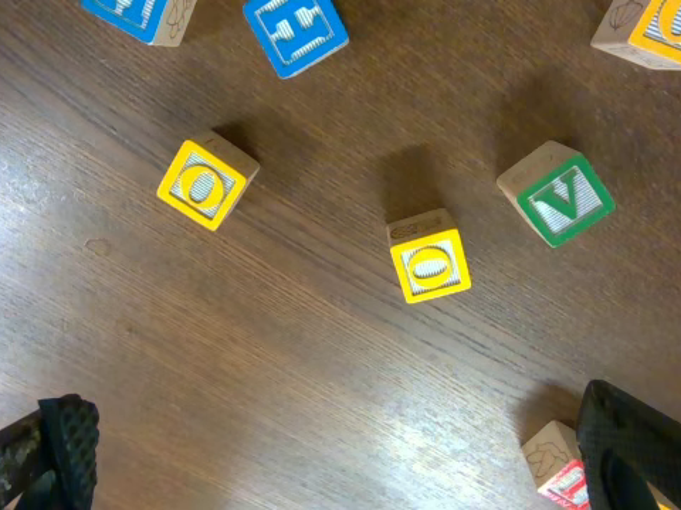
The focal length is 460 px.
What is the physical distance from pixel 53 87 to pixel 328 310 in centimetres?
17.4

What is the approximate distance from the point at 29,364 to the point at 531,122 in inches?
12.36

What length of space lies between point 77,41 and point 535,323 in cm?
26.4

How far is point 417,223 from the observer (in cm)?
21.8

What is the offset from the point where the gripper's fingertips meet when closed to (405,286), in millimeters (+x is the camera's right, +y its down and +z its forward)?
(34, -19, 114)

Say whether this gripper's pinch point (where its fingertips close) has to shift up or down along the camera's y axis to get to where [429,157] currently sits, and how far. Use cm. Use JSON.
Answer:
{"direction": "up", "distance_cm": 7.9}

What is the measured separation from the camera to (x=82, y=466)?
0.083 metres

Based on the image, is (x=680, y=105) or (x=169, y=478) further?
(x=169, y=478)

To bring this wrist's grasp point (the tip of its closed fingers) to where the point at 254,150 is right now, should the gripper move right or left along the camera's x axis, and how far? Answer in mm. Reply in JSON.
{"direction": "left", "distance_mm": 36}

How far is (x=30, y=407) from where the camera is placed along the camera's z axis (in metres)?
0.290

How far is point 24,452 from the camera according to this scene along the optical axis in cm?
7.1

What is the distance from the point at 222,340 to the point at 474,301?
0.142 metres

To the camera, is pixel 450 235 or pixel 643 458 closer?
pixel 643 458

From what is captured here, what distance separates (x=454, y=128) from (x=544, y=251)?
0.078 metres

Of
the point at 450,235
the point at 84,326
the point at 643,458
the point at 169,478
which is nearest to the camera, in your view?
the point at 643,458

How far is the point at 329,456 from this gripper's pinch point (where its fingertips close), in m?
0.220

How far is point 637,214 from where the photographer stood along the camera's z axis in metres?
0.223

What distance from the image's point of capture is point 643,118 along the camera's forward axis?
0.206 meters

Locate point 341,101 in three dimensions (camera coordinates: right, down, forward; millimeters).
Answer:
(0, -69, 208)

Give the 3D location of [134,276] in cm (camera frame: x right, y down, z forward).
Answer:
(-11.4, 1.2, 24.8)

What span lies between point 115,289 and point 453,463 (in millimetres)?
229

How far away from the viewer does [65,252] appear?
24.4 cm

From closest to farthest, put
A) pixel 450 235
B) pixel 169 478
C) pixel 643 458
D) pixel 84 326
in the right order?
1. pixel 643 458
2. pixel 450 235
3. pixel 84 326
4. pixel 169 478

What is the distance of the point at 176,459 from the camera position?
30.2 centimetres

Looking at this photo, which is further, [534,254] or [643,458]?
[534,254]

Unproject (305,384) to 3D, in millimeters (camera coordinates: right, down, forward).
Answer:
(-21, 77, 271)

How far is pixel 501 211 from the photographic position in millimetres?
225
